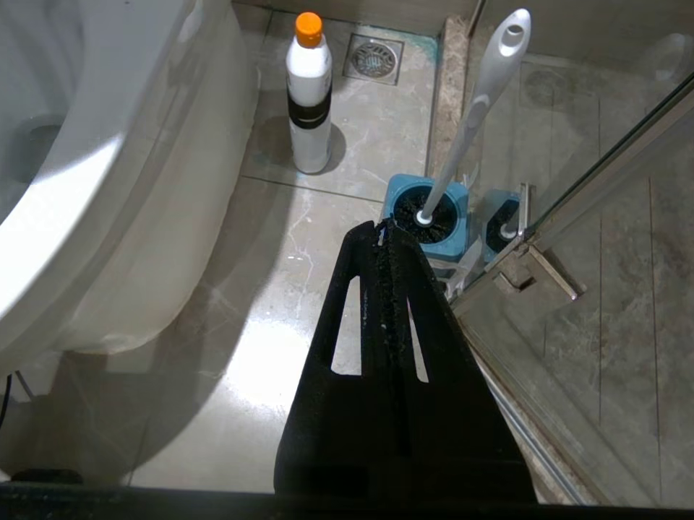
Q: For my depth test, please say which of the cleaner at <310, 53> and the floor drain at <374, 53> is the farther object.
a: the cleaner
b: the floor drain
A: b
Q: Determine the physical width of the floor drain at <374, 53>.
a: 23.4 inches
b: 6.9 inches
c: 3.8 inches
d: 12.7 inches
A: c
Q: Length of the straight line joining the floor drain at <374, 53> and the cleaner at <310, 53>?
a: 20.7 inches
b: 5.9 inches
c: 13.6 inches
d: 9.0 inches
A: c
